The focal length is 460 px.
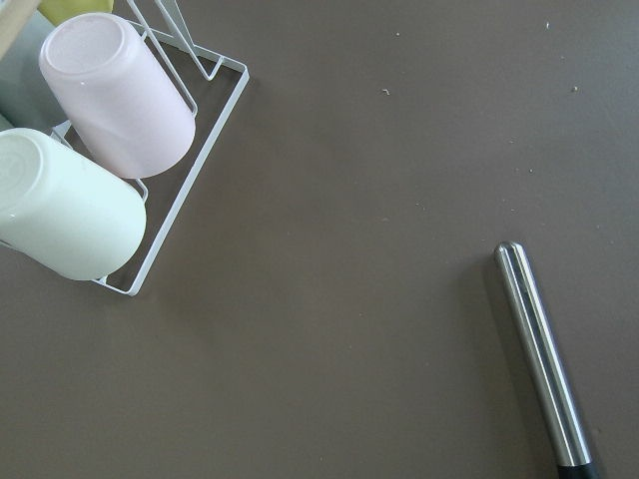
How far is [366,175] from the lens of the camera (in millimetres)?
411

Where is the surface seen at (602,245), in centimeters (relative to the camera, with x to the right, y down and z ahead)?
(24.0, 0.3, 39.4)

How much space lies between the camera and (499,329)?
0.377 m

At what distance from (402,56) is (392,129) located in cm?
7.7

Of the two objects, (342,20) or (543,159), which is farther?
(342,20)

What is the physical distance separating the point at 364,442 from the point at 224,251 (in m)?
0.190

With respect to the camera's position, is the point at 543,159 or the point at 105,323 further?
the point at 543,159

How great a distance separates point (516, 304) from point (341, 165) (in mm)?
186

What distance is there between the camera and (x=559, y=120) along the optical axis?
1.389ft

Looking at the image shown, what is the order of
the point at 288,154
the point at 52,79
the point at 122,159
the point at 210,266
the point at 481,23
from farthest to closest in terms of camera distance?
the point at 481,23 > the point at 288,154 > the point at 210,266 > the point at 122,159 > the point at 52,79

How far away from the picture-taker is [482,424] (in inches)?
14.15

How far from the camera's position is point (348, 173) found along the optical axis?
0.411 metres

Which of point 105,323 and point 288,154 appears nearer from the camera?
point 105,323

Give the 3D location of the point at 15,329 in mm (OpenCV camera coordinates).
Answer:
(-249, 72, 378)

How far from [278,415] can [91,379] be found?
0.151m

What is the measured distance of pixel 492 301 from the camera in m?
0.383

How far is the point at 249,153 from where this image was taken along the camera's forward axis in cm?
41.6

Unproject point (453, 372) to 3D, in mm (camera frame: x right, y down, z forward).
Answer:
(106, 104, 369)

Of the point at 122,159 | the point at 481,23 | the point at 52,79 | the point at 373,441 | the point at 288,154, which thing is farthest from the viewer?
the point at 481,23

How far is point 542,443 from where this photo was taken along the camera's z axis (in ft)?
1.167

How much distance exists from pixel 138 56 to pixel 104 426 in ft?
0.901

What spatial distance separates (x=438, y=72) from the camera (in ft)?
1.430

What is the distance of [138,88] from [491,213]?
0.294 m
